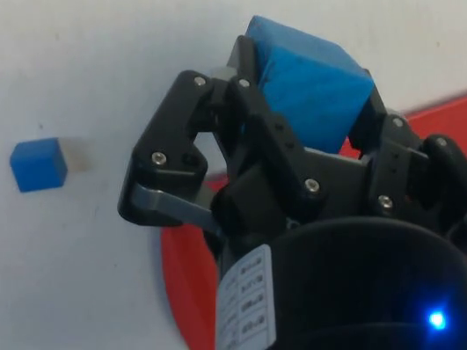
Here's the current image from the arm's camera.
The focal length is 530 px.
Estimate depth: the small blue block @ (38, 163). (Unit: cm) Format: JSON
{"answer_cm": 37.8}
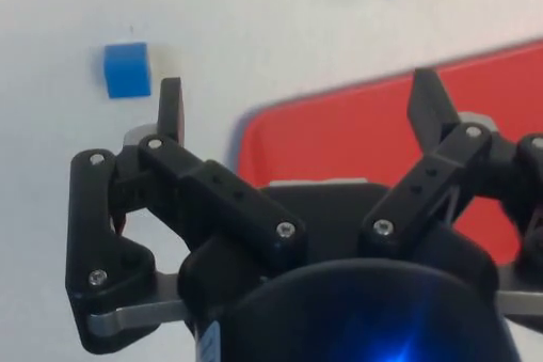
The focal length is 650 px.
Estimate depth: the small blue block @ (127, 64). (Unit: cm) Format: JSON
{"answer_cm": 44.2}
